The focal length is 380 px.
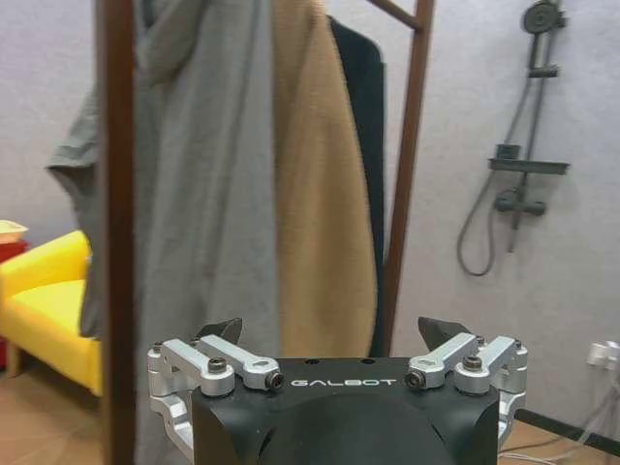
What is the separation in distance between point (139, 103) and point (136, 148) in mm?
47

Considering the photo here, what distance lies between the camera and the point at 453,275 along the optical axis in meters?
1.74

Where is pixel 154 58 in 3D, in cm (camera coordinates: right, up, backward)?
(-15.4, 17.6, -37.1)

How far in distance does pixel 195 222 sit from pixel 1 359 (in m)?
1.86

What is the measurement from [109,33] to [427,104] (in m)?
1.57

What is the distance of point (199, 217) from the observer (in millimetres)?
398

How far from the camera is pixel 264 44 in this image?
36.0cm

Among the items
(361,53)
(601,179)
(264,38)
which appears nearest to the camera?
(264,38)

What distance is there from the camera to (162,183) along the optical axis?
1.294ft

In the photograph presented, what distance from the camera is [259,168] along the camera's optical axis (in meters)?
0.38

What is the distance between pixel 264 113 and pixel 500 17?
162.0cm

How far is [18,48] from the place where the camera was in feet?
5.32

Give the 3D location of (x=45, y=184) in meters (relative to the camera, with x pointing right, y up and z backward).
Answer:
(-1.257, 0.253, -1.781)

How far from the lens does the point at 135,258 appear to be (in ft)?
1.35

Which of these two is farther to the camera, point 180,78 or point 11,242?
point 11,242

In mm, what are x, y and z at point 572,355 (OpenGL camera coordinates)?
(1058, -476, -1542)

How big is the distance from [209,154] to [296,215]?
108mm

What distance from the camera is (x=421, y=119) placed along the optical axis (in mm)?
1727

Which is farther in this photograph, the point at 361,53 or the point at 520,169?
the point at 520,169

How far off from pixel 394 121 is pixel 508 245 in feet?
2.39

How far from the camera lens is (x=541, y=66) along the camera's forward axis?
1.46 meters

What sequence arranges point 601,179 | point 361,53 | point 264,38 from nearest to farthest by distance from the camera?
point 264,38
point 361,53
point 601,179
